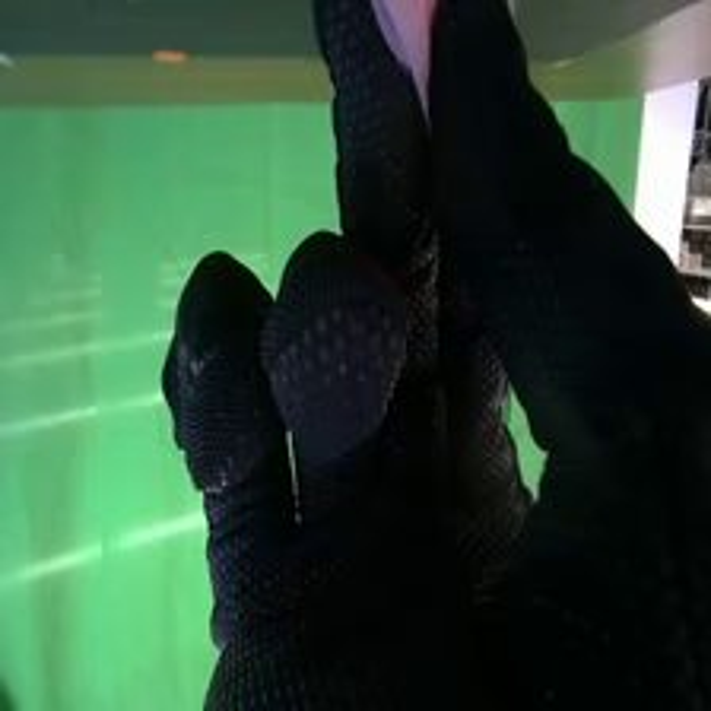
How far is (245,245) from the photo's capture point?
689 mm

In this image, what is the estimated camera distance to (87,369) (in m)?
0.641

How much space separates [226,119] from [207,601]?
0.552 metres

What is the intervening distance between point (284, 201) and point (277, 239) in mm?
43

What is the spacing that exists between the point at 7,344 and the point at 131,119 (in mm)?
307

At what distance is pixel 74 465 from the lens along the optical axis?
0.649m

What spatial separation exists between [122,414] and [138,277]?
14.7 cm

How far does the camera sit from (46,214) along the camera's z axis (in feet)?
2.015

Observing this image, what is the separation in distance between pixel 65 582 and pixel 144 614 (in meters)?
0.140

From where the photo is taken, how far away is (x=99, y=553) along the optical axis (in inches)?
26.74

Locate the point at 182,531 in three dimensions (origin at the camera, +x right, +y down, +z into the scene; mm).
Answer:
(-357, 204, 721)

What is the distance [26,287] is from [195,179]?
0.304m

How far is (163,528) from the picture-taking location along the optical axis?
70.9cm

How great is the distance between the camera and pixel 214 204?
0.662 metres

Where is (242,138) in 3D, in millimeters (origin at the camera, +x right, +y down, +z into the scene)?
(-214, -222, 657)

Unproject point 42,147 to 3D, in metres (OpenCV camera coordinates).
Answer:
(-0.531, -0.194, 0.598)

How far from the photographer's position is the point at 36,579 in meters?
0.651

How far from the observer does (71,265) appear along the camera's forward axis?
63.0 cm
